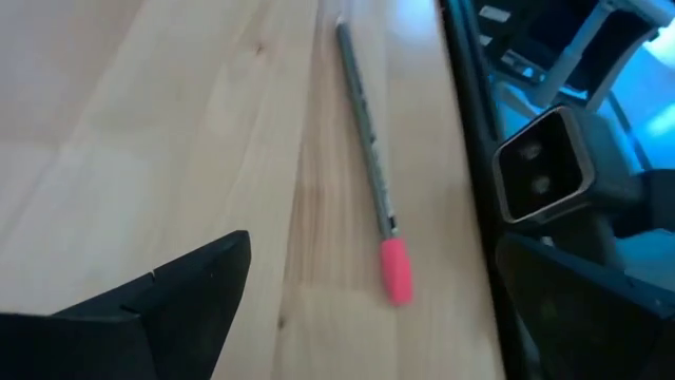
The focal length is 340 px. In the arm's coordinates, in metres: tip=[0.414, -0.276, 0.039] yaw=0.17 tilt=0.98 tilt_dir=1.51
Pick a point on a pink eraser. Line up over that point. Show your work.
Pink eraser: pixel (397, 272)
Spot straight below the gripper: (337, 289)
Gap right in the picture ≈ 0.023 m
Gap up in the picture ≈ 0.006 m
Picture right, in the arm's axes = (cos(yaw), sin(yaw)) = (cos(0.17), sin(0.17)) = (0.986, 0.169)
Picture up, in the arm's axes = (-sin(yaw), cos(yaw)) = (-0.169, 0.986)
Move = gap right × picture right + gap up × picture up = 0.023 × (0.986, 0.169) + 0.006 × (-0.169, 0.986) = (0.022, 0.010) m
Goal = tip + move = (0.414, -0.276) + (0.022, 0.010) = (0.436, -0.266) m
Distance to move = √(0.022² + 0.010²) = 0.024 m
Lined up already (within 0.02 m)? 0.024 ≥ 0.02, so no
